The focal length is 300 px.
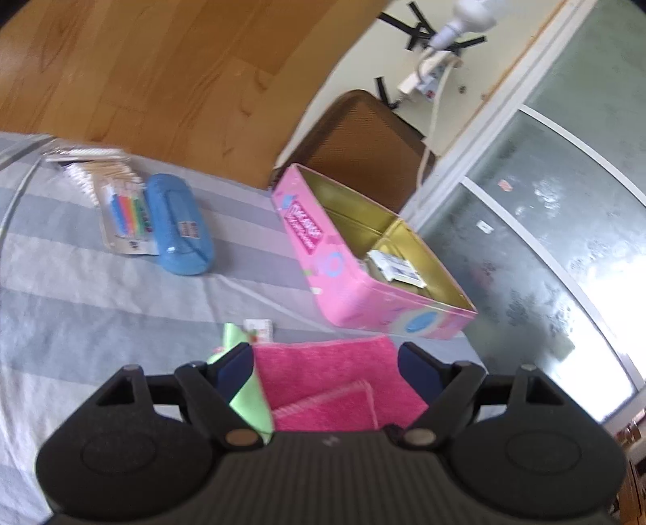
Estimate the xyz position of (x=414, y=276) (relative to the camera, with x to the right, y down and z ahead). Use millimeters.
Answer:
(159, -2, 565)

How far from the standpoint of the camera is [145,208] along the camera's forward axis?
0.250 meters

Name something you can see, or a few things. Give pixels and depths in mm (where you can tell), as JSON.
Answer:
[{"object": "blue case", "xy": [180, 230], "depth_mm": 237}, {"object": "glass door", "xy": [545, 242]}, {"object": "green cloth", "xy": [246, 400]}, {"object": "small white packet", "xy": [259, 327], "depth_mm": 245}, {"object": "open pink tin", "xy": [363, 295], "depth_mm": 305}, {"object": "pink towel", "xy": [323, 376], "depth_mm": 247}]

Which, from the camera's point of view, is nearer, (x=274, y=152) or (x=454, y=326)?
(x=454, y=326)

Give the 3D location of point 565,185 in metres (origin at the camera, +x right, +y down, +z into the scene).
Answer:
(0.521, -0.204, 0.497)

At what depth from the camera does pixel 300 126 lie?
508 millimetres

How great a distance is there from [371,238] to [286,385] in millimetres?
488

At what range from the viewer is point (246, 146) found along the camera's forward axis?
0.490 m

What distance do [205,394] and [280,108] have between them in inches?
20.24

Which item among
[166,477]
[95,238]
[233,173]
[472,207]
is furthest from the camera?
[472,207]

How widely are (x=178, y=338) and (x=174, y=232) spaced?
3.68 inches

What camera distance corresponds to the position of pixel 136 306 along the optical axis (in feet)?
0.619

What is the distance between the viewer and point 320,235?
14.17 inches

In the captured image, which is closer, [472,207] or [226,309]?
[226,309]

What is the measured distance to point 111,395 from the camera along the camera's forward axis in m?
0.070

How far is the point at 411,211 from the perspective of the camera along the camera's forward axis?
2.563ft

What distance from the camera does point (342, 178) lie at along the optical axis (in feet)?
2.011

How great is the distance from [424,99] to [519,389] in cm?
67.6
